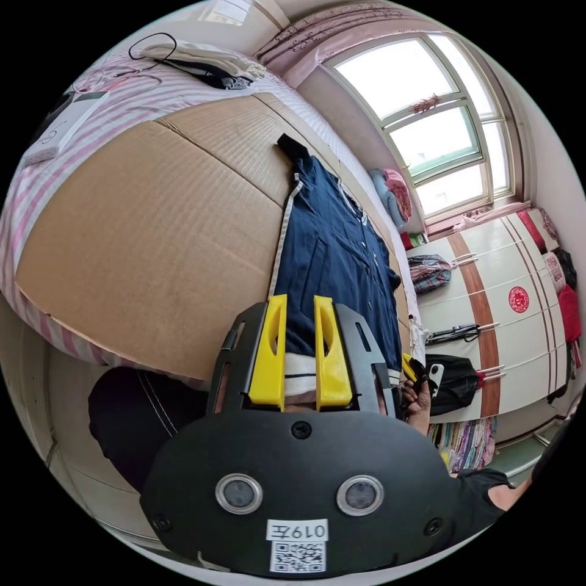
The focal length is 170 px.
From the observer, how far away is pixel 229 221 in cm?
18.2

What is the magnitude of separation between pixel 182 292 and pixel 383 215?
157.9cm

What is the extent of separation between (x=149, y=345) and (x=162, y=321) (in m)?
0.023

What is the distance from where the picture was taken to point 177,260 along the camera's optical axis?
0.133m

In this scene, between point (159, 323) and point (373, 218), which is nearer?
point (159, 323)

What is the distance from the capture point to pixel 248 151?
23.4 cm

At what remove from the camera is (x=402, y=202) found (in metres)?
1.504

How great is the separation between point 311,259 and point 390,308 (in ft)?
1.463

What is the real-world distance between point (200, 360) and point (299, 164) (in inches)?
15.11

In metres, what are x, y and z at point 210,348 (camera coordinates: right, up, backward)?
(-0.077, -0.047, -0.140)

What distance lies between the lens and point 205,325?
14.2cm

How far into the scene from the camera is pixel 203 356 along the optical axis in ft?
0.438

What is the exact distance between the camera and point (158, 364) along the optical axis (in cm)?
10.5

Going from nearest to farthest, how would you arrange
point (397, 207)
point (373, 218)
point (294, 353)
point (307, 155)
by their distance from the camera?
point (294, 353)
point (307, 155)
point (373, 218)
point (397, 207)

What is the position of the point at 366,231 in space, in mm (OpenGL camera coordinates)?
(265, 247, -589)

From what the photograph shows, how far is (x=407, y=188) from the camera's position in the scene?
1393 mm

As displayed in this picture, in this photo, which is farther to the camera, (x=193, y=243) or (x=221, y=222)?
(x=221, y=222)

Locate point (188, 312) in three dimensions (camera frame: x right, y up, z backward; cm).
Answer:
(-9.5, -1.3, -13.3)

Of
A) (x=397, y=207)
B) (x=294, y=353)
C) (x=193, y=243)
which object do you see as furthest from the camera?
(x=397, y=207)

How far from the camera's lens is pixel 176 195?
0.448ft

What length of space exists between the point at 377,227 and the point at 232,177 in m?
0.848

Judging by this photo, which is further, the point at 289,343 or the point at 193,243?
the point at 289,343

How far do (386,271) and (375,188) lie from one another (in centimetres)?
141.3
